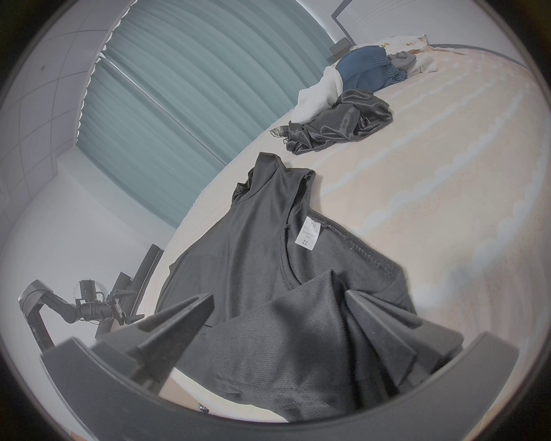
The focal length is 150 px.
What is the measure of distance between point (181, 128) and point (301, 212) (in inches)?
74.03

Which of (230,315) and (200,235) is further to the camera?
(200,235)

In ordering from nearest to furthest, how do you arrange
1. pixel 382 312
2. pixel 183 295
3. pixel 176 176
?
pixel 382 312
pixel 183 295
pixel 176 176

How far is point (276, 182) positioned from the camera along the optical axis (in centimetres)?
27.2

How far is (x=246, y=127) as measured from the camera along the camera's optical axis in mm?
1377

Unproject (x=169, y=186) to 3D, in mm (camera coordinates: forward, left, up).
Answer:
(1798, 1497, 480)

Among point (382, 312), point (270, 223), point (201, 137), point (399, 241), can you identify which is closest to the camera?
point (382, 312)

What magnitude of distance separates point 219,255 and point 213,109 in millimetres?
1631

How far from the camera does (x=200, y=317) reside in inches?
2.90

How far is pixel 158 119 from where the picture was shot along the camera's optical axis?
1211 mm

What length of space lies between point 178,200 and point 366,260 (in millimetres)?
2427

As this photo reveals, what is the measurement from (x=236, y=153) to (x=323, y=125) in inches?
61.07

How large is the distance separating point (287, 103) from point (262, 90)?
0.280 metres

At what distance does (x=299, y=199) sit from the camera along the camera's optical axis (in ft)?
0.661

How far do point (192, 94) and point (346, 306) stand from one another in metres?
1.900

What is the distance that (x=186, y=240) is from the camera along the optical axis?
1.964ft

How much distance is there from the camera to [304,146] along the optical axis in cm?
29.5

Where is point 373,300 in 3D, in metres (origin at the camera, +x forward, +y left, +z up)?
(0.069, -0.055, -0.045)

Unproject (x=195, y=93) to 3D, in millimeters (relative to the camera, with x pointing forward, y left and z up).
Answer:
(1096, 808, 1283)

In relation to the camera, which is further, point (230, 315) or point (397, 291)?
point (230, 315)

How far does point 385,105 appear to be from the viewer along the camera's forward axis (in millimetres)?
166

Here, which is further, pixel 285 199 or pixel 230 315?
pixel 285 199

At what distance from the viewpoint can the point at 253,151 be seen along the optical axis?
78.1 centimetres
